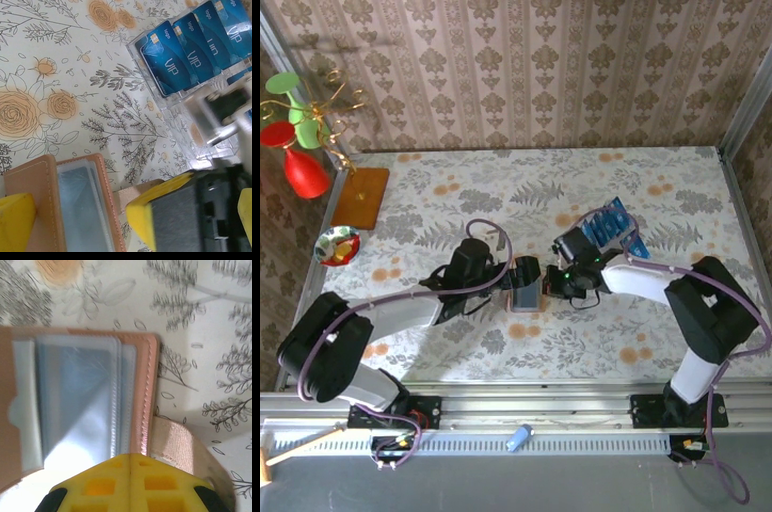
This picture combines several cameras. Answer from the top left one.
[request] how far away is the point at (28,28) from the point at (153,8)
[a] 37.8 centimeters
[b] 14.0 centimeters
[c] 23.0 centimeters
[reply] c
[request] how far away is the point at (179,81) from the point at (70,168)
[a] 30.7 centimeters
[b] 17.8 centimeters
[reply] b
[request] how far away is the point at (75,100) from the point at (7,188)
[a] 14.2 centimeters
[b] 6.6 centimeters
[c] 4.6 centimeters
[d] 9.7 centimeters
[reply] d
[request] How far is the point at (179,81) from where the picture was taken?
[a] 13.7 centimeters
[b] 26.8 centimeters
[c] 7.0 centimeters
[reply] b
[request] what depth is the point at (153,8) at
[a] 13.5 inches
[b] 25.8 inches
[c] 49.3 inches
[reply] a
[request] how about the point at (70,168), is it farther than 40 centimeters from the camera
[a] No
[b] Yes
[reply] a
